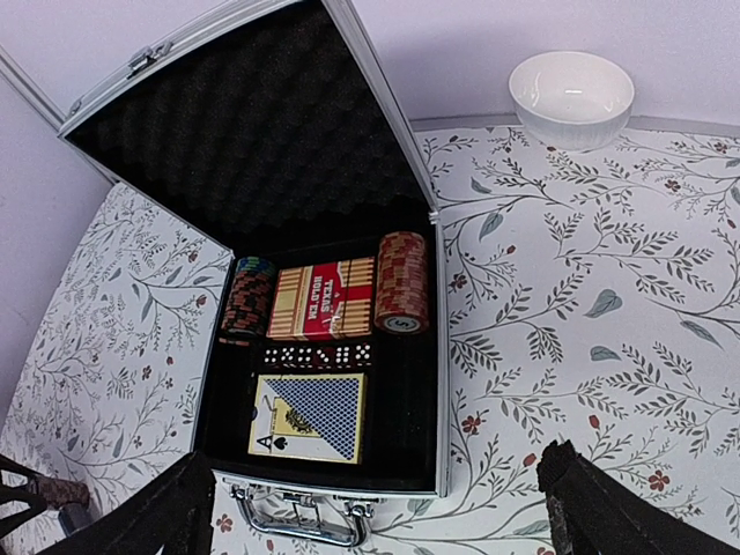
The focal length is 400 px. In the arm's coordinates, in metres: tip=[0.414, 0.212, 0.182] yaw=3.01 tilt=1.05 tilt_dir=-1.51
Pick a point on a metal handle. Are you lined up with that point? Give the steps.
Metal handle: at (325, 532)
Spot straight below the gripper: (463, 488)
Error right in the image: about -0.097 m
Error up in the image: about -0.028 m
Image right, in the arm's axes = (cos(yaw), sin(yaw)) = (cos(3.01), sin(3.01)) = (-0.991, 0.131)
Image up, in the arm's axes = (-sin(yaw), cos(yaw)) = (-0.131, -0.991)
Move = error right * image right + error up * image up = -0.097 * (-0.991, 0.131) + (-0.028) * (-0.131, -0.991) = (0.100, 0.015) m
New position = tip + move = (0.414, 0.212) + (0.100, 0.015) = (0.514, 0.227) m
Distance to move = sqrt(0.100^2 + 0.015^2) = 0.101 m
Lined up (within 0.02 m)? 0.101 >= 0.02, so no
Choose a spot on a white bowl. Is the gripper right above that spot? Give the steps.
White bowl: at (574, 97)
Spot straight below the gripper: (463, 488)
Error right in the image: about 0.167 m
Error up in the image: about 0.313 m
Image right, in the arm's axes = (cos(yaw), sin(yaw)) = (cos(3.01), sin(3.01)) = (-0.991, 0.131)
Image up, in the arm's axes = (-sin(yaw), cos(yaw)) = (-0.131, -0.991)
Move = error right * image right + error up * image up = 0.167 * (-0.991, 0.131) + 0.313 * (-0.131, -0.991) = (-0.207, -0.288) m
New position = tip + move = (0.414, 0.212) + (-0.207, -0.288) = (0.207, -0.076) m
Distance to move = sqrt((-0.207)^2 + (-0.288)^2) = 0.355 m
Lined up (within 0.02 m)? 0.355 >= 0.02, so no
